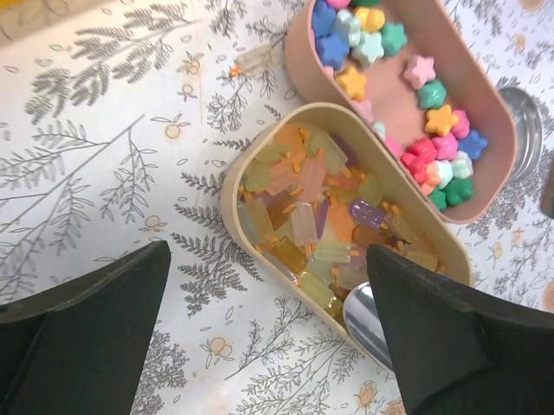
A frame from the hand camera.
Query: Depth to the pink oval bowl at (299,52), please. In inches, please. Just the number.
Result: 7.9
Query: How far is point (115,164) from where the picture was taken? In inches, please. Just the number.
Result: 7.7
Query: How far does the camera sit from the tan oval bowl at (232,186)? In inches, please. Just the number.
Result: 7.1
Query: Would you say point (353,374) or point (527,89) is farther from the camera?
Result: point (527,89)
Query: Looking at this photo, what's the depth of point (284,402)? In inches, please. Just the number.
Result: 9.5
